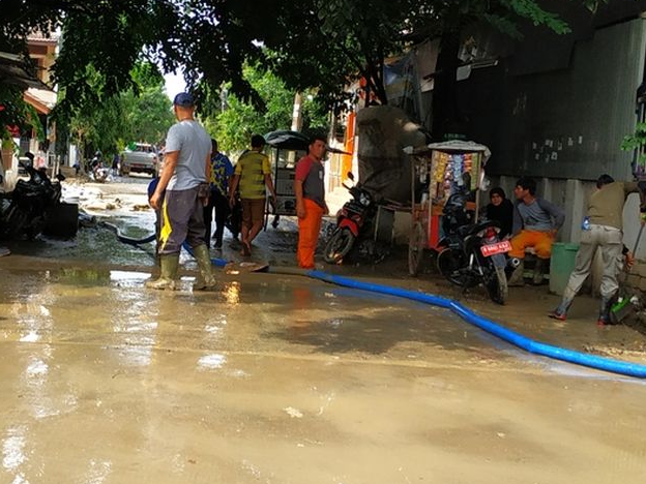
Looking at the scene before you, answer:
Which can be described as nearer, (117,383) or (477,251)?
(117,383)

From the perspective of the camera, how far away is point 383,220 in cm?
1675

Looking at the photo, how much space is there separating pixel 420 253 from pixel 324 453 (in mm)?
8585

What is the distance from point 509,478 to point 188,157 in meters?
5.58

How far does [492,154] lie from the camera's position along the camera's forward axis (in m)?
16.8

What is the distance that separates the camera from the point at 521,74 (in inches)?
591

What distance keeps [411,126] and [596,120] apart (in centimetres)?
451

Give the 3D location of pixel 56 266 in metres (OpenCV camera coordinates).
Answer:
(-2.98, 0.27, 11.01)

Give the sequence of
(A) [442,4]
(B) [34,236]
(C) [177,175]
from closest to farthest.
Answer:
(C) [177,175] < (A) [442,4] < (B) [34,236]

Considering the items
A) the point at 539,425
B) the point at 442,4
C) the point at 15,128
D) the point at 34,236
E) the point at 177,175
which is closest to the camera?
the point at 539,425

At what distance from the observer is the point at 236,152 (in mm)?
44275

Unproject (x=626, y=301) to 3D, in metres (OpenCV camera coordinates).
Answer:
(2.92, 0.58, 9.77)

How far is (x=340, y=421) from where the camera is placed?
5359mm

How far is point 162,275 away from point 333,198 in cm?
2266

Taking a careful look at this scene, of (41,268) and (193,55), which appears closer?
(41,268)

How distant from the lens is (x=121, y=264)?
1161 cm

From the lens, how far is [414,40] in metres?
18.4

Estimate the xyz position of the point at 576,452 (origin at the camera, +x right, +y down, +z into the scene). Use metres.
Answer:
(1.30, 1.08, 5.18)

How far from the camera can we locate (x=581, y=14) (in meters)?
12.8

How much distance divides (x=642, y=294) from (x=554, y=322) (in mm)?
1464

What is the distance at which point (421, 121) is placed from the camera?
19.5 meters

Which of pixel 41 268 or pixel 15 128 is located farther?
pixel 15 128

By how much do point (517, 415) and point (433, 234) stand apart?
23.2ft
